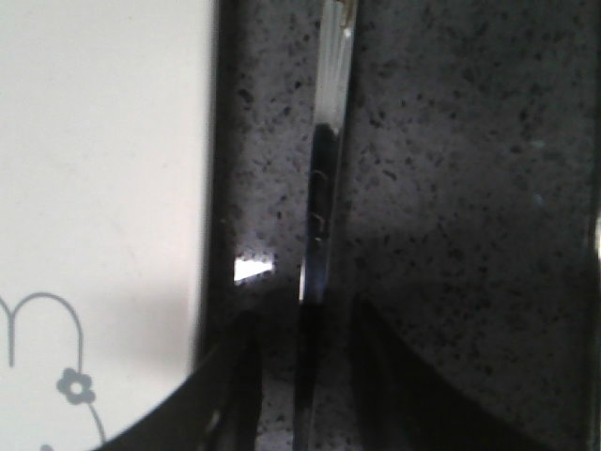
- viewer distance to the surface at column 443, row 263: 0.120m
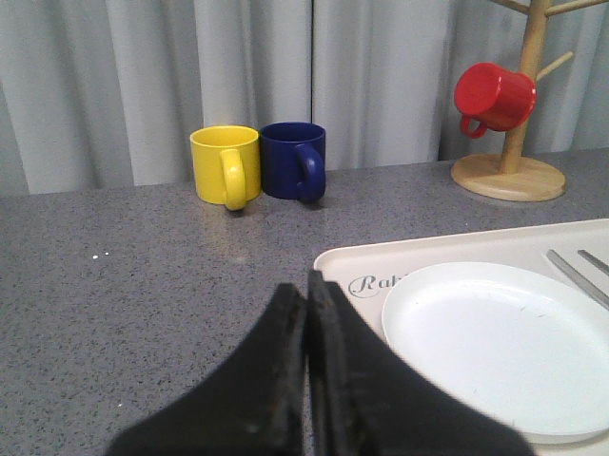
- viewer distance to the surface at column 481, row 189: 0.619m
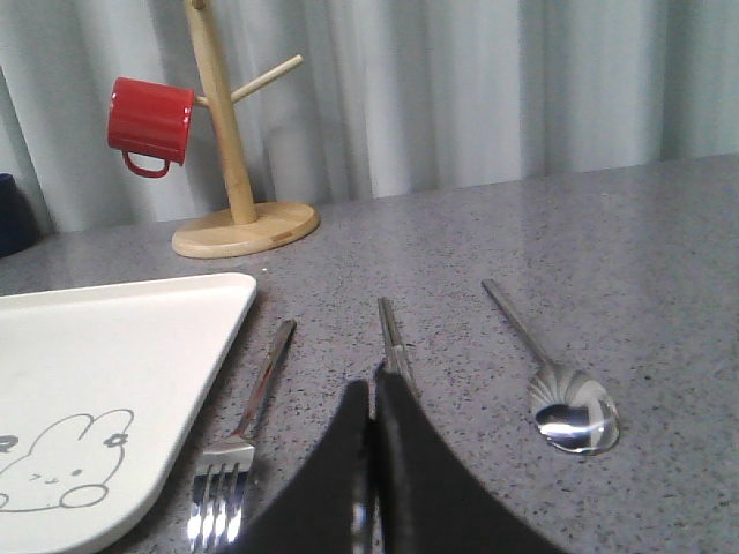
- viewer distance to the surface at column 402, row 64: 0.604m
